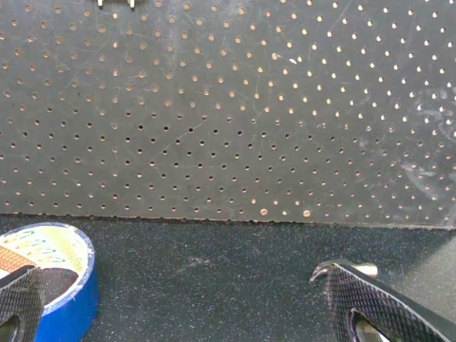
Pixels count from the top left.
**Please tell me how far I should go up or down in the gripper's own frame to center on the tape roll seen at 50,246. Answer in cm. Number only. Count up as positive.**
-10.9

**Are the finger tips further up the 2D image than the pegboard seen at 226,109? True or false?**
False

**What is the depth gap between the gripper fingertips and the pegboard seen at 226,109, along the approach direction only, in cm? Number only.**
23.4

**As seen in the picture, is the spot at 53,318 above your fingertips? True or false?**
False

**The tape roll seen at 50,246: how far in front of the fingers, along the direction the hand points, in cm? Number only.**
13.2

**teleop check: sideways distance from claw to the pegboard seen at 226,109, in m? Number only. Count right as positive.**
0.037

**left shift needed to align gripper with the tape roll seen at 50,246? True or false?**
True

